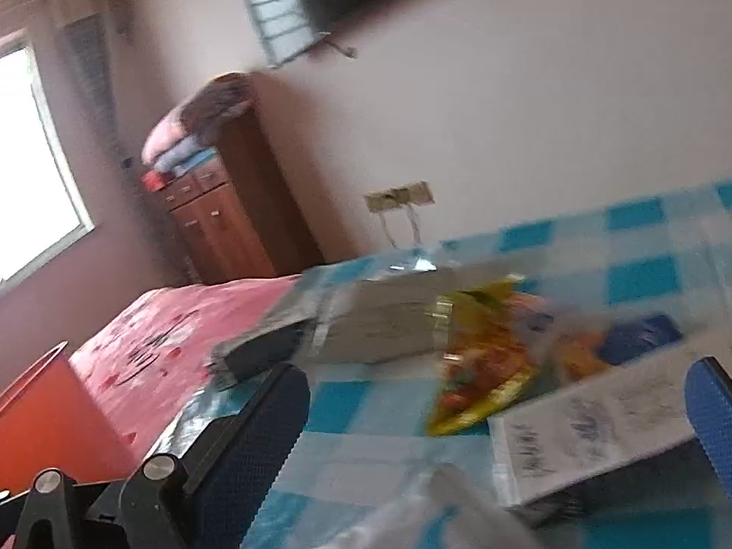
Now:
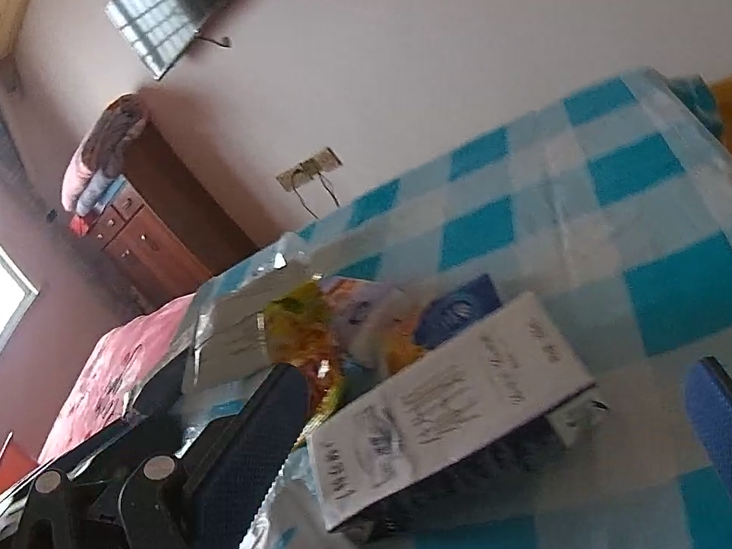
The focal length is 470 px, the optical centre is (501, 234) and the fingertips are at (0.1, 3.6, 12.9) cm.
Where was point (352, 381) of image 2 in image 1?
[537, 379]
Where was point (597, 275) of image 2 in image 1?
out of view
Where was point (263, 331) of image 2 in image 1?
[448, 316]
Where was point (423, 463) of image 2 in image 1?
[634, 448]
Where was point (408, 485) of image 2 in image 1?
[618, 467]
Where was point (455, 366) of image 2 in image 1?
[664, 372]
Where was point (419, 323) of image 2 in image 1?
[603, 340]
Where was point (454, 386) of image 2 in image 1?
[664, 387]
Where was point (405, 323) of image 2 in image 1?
[580, 340]
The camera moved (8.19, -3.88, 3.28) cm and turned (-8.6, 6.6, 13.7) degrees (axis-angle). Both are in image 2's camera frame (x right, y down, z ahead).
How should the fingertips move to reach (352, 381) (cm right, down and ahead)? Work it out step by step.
Same point in image 1: (537, 379)
Lens distortion: too large to triangulate
Depth by eye ≈ 23.7 cm
Right of the camera ≈ -8.1 cm
Down from the camera ≈ 8.0 cm
From the fingertips = (right, down, depth) − fingertips = (-8.1, 8.0, 23.7) − (0.1, 3.6, 12.9) = (-8.2, 4.4, 10.8) cm
Between the fingers? no
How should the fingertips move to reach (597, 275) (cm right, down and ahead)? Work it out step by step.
Same point in image 1: out of view, so can't triangulate
Depth by eye ≈ 24.0 cm
Right of the camera = (x − centre x) × depth / focal length = (597 − 501) × 24.0 / 470 = 4.9 cm
Down from the camera = (y − centre y) × depth / focal length = (275 − 234) × 24.0 / 470 = 2.1 cm
From the fingertips = (right, down, depth) − fingertips = (4.9, 2.1, 24.0) − (0.1, 3.6, 12.9) = (4.8, -1.5, 11.1) cm
Between the fingers? no
